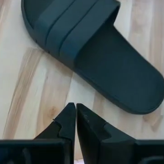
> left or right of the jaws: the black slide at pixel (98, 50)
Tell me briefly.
Should be right.
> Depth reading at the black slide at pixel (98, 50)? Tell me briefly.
Somewhere near 0.236 metres.
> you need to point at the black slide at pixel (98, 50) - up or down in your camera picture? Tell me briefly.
Up in the wrist-cam view.
